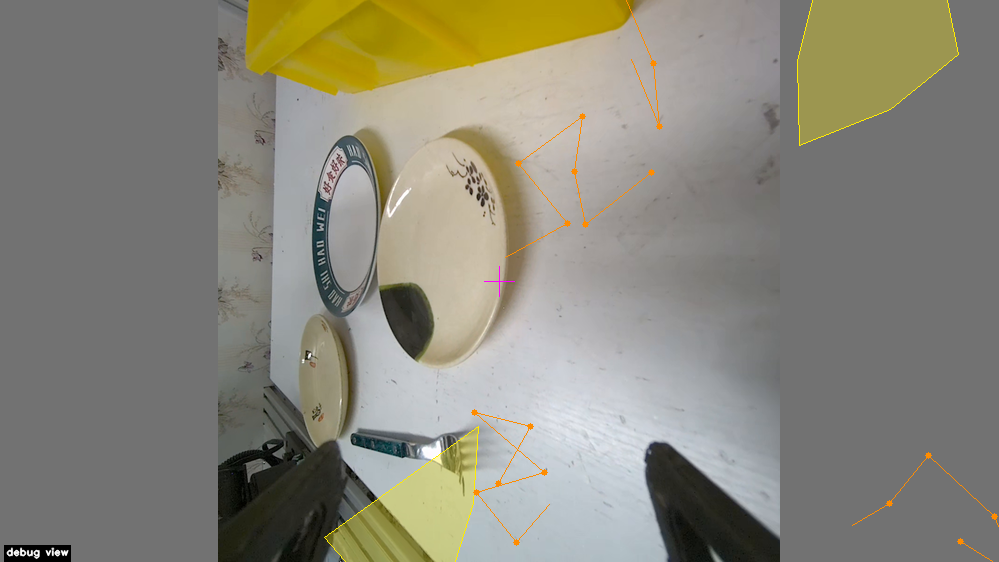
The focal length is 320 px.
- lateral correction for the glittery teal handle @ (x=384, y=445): left
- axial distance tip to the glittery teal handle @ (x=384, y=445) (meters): 0.131
